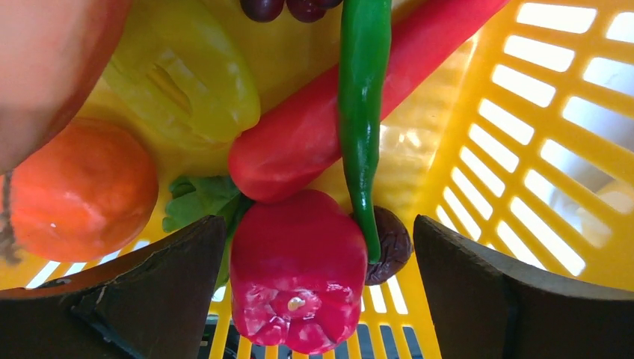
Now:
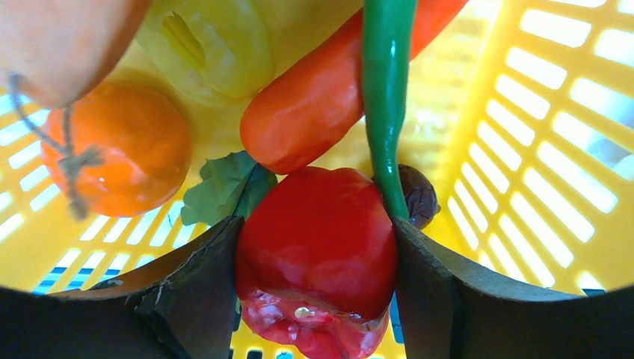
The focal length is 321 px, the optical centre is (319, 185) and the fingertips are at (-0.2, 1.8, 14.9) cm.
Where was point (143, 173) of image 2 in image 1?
[102, 217]
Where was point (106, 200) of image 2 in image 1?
[57, 245]
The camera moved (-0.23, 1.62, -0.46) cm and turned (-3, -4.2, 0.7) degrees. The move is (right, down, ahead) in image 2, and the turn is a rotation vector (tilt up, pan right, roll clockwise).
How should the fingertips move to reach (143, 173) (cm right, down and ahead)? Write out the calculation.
Same point in image 1: (102, 217)
Lens distortion: small
Corrected for the turn = (102, 217) rotated by (3, 4.2, -0.7) degrees = (136, 201)
Parallax in y = 201 - 173 = 28 px
Pixels from centre = 201 - 185 = 16 px
Depth = (focal length × move down - pixels from centre × move ahead) / parallax = (321 × 1.62 - 16 × (-0.46)) / 28 = (520.02 - (-7.36)) / 28 = 527.38 / 28 = 18.8 cm
Right of the camera = (x - centre x) × depth / focal length = (143 - 319) × 18.8 / 321 = -10.3 cm
Down from the camera = (y - centre y) × depth / focal length = (173 - 185) × 18.8 / 321 = -0.7 cm
Offset = (right, down, depth) - fingertips = (-10.3, -0.7, 18.8) - (-0.2, 1.8, 14.9) = (-10.1, -2.5, 3.9) cm
If I closed now, would that point be between the fingertips? no
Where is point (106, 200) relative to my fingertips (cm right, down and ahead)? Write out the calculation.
Same point in image 1: (57, 245)
Lens distortion: small
Corrected for the turn = (57, 245) rotated by (3, 4.2, -0.7) degrees = (97, 228)
Parallax in y = 228 - 200 = 28 px
Pixels from centre = 228 - 185 = 43 px
Depth = (focal length × move down - pixels from centre × move ahead) / parallax = (321 × 1.62 - 43 × (-0.46)) / 28 = (520.02 - (-19.78)) / 28 = 539.8 / 28 = 19.3 cm
Right of the camera ≈ -13.0 cm
Down from the camera ≈ 0.9 cm
Offset = (right, down, depth) - fingertips = (-13.0, 0.9, 19.3) - (-0.2, 1.8, 14.9) = (-12.8, -0.9, 4.4) cm
If I closed now, would that point be between the fingertips? no
